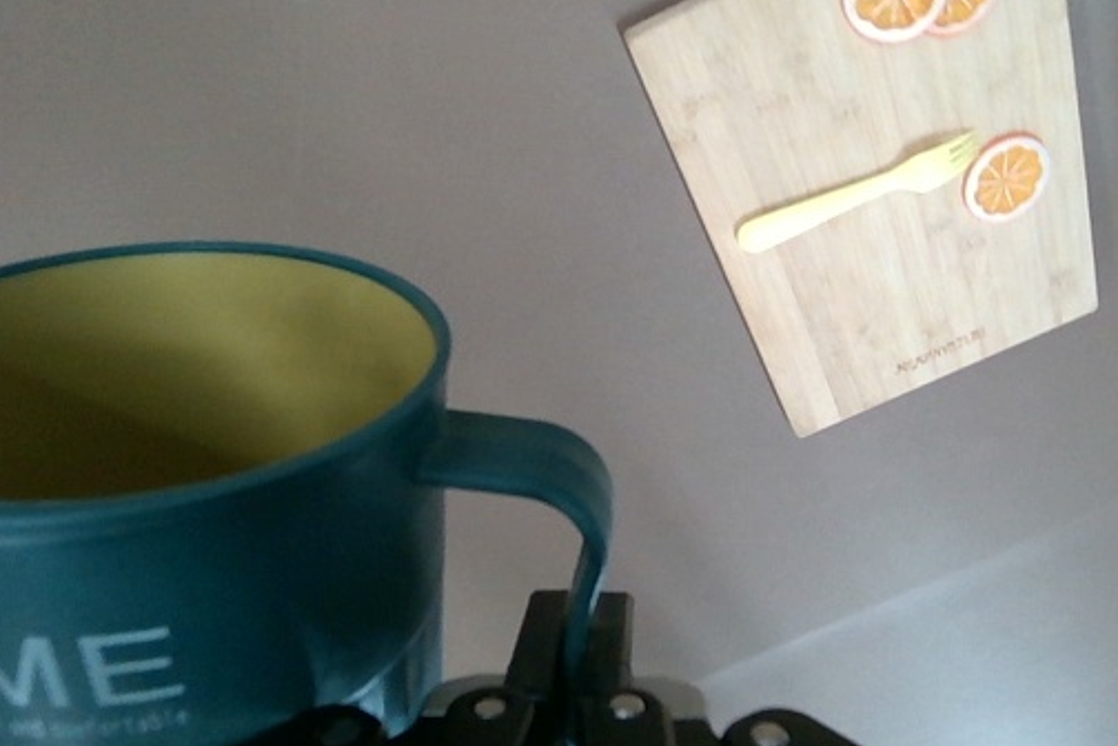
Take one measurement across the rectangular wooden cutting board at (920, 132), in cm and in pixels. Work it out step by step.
True span ≈ 23.8 cm
Edge pixels: (706, 226), (1072, 67)
Span in the image = √((1072 - 706)² + (226 - 67)²) = 399 px
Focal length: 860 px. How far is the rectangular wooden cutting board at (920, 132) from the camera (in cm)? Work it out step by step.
Distance = focal length × true span / span in the image = 860 × 23.8 / 399 = 51.3 cm
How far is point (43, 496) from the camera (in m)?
0.153
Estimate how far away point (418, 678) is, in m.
0.131
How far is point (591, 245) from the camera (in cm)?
54.5
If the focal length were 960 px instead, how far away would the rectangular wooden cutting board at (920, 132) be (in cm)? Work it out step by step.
Distance = focal length × true span / span in the image = 960 × 23.8 / 399 = 57.3 cm
